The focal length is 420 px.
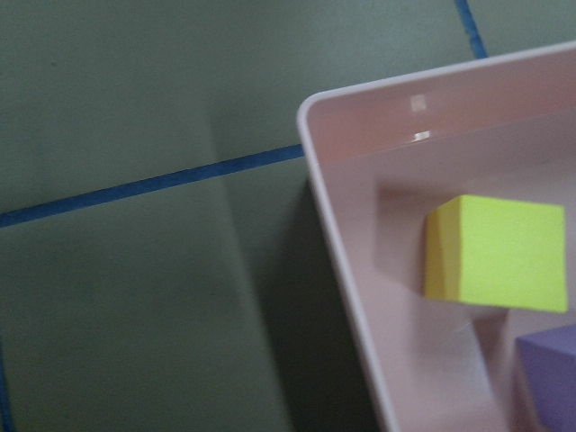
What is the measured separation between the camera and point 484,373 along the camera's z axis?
0.288 metres

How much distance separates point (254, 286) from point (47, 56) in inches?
9.38

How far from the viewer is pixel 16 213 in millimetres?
302

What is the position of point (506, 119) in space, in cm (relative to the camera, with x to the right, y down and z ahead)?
(16.0, -7.3, 30.8)

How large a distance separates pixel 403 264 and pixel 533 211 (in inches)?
3.53

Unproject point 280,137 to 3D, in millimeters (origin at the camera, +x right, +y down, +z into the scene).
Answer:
(-6, -61, 313)

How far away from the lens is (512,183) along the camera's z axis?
0.309 m

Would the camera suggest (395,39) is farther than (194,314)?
Yes

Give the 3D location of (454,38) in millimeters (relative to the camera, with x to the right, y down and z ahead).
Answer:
(130, -141, 328)

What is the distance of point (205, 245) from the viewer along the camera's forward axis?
30.1 cm

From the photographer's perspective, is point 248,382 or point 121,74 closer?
point 248,382

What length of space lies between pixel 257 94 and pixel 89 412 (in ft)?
0.833

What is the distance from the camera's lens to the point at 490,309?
0.295m

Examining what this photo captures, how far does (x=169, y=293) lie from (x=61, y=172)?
12.1 centimetres

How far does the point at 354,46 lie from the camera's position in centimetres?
32.6

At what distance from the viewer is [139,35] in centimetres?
32.5

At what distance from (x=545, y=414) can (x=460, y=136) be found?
199 mm

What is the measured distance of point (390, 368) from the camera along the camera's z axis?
287 millimetres

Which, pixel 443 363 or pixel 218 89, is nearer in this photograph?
pixel 443 363

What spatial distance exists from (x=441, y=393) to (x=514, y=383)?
0.051 m

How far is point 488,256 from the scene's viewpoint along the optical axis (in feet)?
0.783
